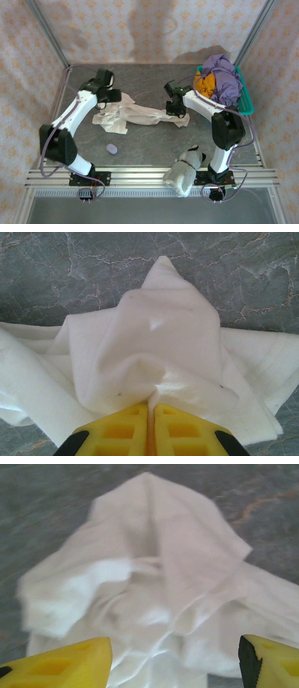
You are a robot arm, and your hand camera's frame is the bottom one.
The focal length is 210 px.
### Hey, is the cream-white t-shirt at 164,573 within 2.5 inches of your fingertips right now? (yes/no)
no

